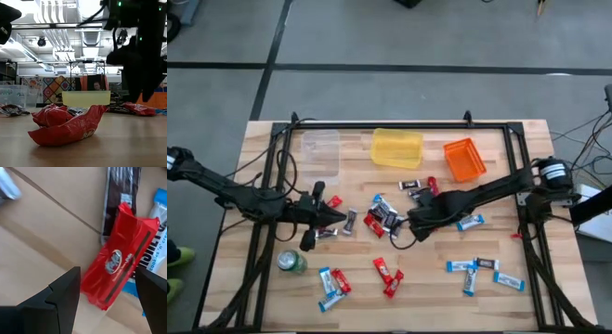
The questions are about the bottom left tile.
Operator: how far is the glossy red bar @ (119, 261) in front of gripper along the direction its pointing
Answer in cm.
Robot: 0.8
